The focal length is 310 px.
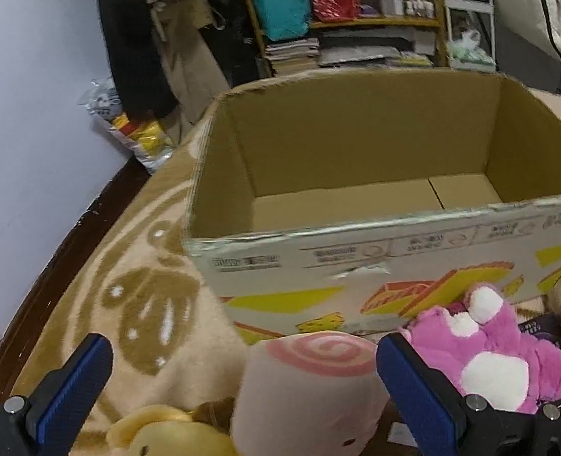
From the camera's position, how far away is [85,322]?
9.26 inches

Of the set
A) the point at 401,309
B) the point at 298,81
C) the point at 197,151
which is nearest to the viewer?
the point at 401,309

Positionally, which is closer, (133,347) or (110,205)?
(133,347)

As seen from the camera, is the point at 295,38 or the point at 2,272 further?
the point at 295,38

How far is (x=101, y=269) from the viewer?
281mm

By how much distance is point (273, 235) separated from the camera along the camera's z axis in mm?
114

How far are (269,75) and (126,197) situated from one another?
0.746 m

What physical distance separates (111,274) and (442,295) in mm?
277

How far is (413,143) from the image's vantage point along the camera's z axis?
0.245 m

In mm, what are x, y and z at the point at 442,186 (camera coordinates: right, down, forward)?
(152, -40, 264)

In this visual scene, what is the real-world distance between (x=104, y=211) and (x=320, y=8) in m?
1.096

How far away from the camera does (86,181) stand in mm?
998

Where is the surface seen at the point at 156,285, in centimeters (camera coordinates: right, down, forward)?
(-10.6, 4.9, 25.3)

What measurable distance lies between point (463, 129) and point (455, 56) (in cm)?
96.6

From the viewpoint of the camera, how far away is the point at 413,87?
20.8 centimetres

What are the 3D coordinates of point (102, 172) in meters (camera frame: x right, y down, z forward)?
(-0.681, -0.223, 1.063)

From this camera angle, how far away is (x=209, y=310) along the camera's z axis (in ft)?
0.724

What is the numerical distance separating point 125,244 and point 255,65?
1.031 metres

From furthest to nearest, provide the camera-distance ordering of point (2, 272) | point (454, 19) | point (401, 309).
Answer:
point (454, 19) > point (2, 272) > point (401, 309)

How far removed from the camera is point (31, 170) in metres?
0.760

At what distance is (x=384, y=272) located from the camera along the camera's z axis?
0.135 m

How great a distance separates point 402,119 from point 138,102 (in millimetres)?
957

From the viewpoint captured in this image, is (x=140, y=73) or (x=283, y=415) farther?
(x=140, y=73)
